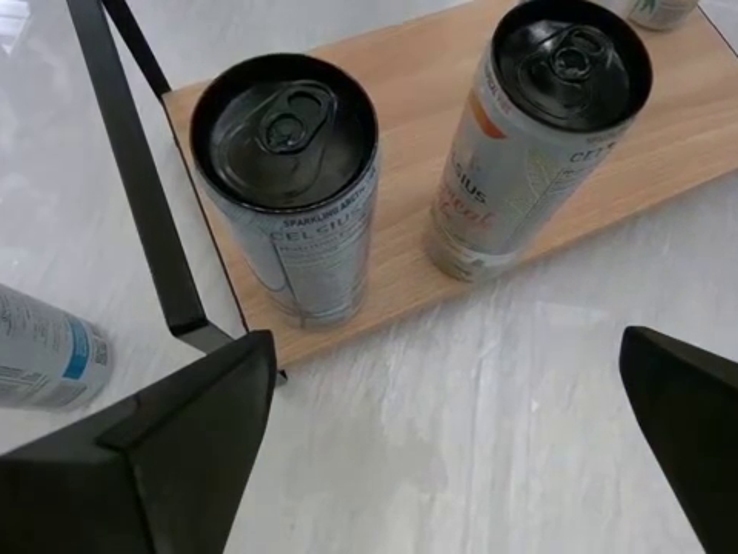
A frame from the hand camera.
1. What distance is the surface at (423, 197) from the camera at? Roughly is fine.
31 centimetres
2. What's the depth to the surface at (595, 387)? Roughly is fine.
32 centimetres
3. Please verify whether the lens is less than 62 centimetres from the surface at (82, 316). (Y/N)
Y
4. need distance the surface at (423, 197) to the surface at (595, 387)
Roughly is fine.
17 centimetres
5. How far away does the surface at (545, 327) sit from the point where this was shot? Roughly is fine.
33 centimetres
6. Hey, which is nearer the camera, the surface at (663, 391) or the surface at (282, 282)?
the surface at (663, 391)
